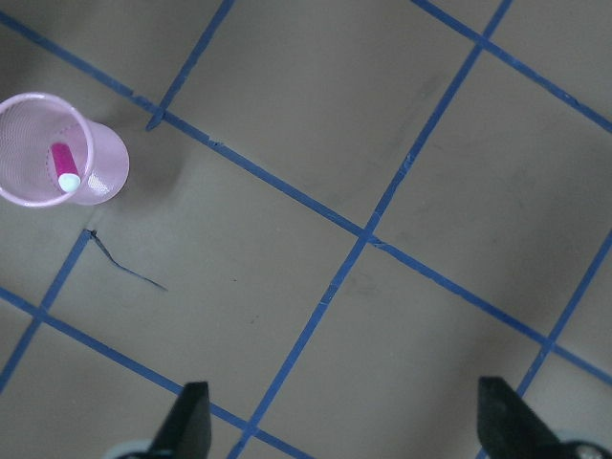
where's the pink pen from the tool tip, lateral vertical and depth
Use centimeters.
Answer: Left: 19.3 cm, then up: 7.6 cm, then forward: 18.6 cm.
